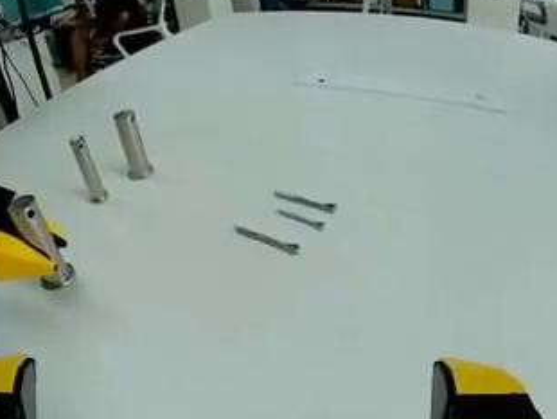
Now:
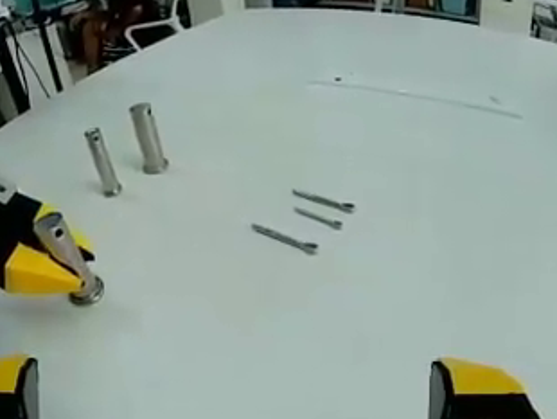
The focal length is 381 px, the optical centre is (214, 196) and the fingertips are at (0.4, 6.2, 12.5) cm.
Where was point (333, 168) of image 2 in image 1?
[316, 169]
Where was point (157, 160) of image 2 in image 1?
[141, 166]
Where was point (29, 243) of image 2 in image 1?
[4, 229]
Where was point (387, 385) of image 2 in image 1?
[374, 383]
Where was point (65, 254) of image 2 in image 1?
[37, 237]
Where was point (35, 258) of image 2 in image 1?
[8, 242]
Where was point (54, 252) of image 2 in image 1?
[27, 236]
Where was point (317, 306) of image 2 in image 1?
[300, 306]
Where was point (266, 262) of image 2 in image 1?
[251, 264]
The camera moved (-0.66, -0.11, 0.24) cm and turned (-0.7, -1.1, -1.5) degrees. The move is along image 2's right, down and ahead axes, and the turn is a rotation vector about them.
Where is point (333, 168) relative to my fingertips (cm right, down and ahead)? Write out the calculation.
Same point in image 1: (316, 169)
Lens distortion: small
Corrected for the turn = (316, 169) rotated by (0.7, 1.1, 1.5) degrees = (325, 167)
Shift in x = 325 - 333 = -8 px, too small to triangulate
Estimated depth: about 31.6 cm
Right of the camera: about 10.2 cm
Down from the camera: about -2.4 cm
From the fingertips = (right, down, depth) - fingertips = (10.2, -2.4, 31.6) - (0.4, 6.2, 12.5) = (9.8, -8.6, 19.1) cm
Between the fingers? no
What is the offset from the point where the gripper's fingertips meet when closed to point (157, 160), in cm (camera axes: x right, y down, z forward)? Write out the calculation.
Same point in image 1: (141, 166)
Lens distortion: small
Corrected for the turn = (141, 166) rotated by (0.7, 1.1, 1.5) degrees = (149, 160)
Shift in x = 149 - 157 = -8 px, too small to triangulate
Estimated depth: about 34.8 cm
Right of the camera = (x - centre x) * depth / focal length = (157 - 214) * 34.8 / 381 = -5.2 cm
Down from the camera = (y - centre y) * depth / focal length = (160 - 196) * 34.8 / 381 = -3.3 cm
From the fingertips = (right, down, depth) - fingertips = (-5.2, -3.3, 34.8) - (0.4, 6.2, 12.5) = (-5.6, -9.5, 22.3) cm
Between the fingers? no
